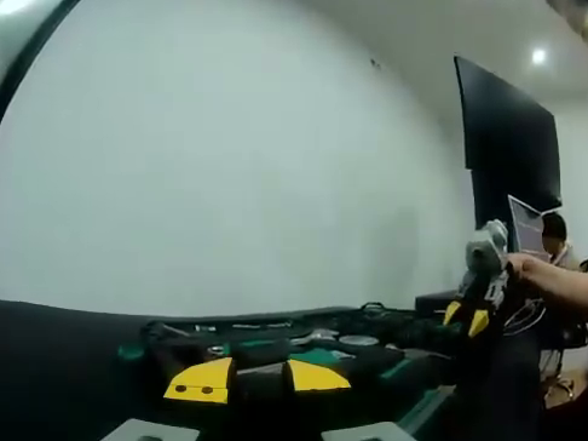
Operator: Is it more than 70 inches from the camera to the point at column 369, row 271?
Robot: No.
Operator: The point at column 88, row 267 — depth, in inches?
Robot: 17.7 inches from the camera.
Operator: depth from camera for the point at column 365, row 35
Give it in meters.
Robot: Around 1.493 meters.
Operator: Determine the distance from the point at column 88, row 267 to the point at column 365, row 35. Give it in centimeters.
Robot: Somewhere around 209.2 centimeters.
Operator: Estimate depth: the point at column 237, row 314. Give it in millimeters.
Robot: That's 680 millimeters.
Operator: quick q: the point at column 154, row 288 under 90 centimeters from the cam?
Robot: Yes.
